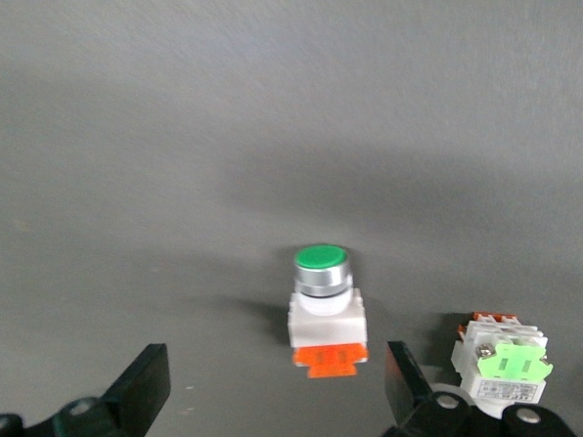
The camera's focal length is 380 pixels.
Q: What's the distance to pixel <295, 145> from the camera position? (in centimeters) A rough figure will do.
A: 18 cm
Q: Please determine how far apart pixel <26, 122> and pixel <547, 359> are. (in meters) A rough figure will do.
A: 0.31 m
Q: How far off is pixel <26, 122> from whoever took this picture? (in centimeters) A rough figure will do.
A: 19 cm
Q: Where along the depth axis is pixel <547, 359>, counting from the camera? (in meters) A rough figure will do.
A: 0.21 m
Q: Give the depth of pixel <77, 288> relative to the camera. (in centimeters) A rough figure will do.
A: 22 cm
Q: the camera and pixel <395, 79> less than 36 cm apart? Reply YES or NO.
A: YES
